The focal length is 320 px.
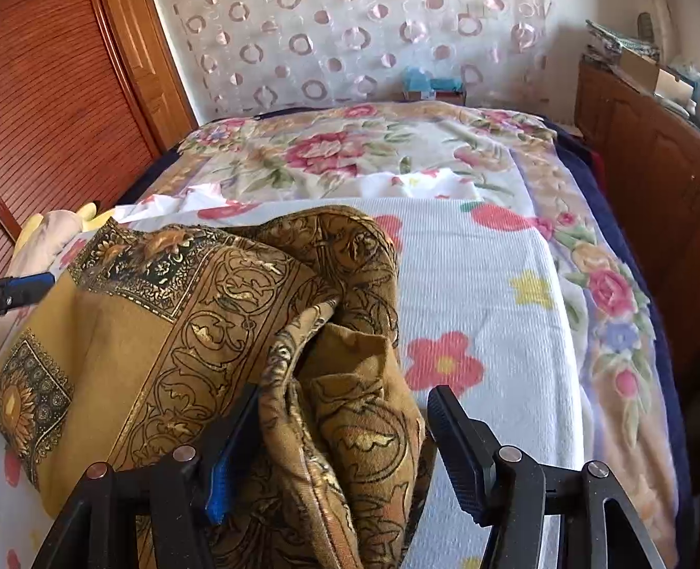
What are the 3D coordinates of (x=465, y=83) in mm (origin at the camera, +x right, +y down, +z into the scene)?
(615, -1095, 1397)

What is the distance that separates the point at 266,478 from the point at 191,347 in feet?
0.233

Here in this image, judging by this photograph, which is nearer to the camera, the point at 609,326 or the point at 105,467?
the point at 105,467

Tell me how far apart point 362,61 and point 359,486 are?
1.886 m

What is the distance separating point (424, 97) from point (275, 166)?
980 mm

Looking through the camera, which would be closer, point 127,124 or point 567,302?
point 567,302

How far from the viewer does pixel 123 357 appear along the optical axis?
0.127 m

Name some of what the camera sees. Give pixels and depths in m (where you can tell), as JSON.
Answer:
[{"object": "cloth", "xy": [225, 310], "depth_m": 0.143}, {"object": "wooden wardrobe", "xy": [38, 113]}]

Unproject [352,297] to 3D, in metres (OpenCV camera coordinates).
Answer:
(0.001, 0.005, 0.130)

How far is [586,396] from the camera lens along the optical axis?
12.80 inches

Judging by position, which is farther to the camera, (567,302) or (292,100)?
(292,100)

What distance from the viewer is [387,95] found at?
5.164ft

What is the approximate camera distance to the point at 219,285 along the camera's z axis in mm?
151

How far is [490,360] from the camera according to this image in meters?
0.125

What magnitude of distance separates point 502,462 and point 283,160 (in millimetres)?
945

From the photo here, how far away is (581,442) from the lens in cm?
9.3

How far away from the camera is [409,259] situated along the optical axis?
0.172 metres

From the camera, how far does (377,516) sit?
0.238ft
